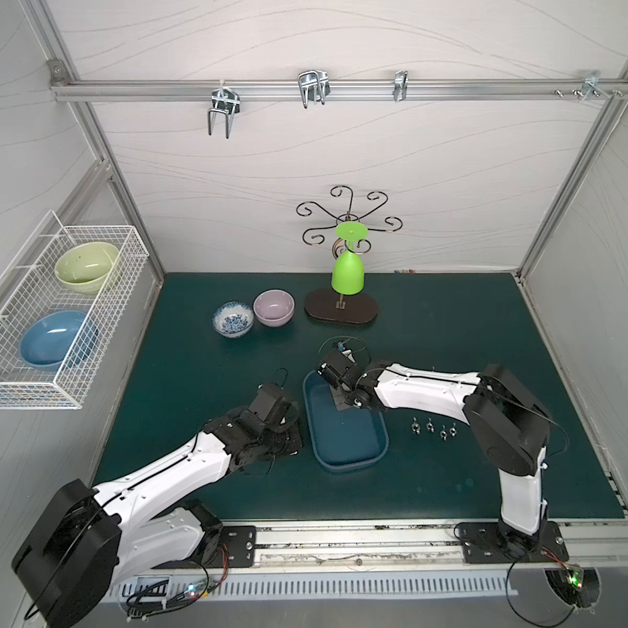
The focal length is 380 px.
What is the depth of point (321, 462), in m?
0.80
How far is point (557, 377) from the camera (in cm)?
100.6
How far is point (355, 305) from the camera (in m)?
1.14
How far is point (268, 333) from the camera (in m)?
1.08
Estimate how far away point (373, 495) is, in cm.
83.0
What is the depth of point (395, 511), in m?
0.80
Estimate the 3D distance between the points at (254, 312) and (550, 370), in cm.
81.4
